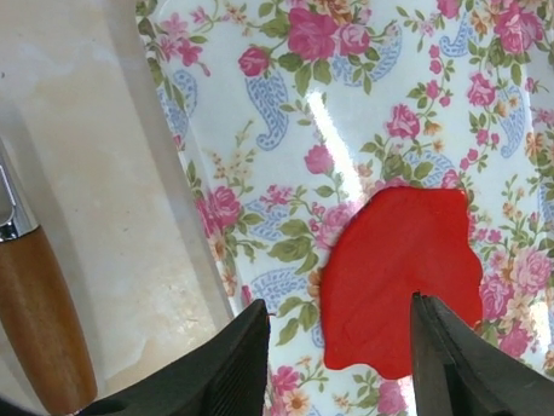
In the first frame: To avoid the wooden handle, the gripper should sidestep right.
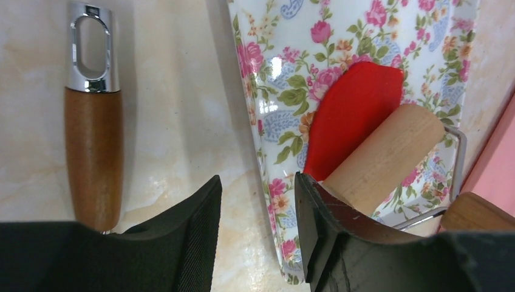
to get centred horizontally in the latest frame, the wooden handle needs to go right.
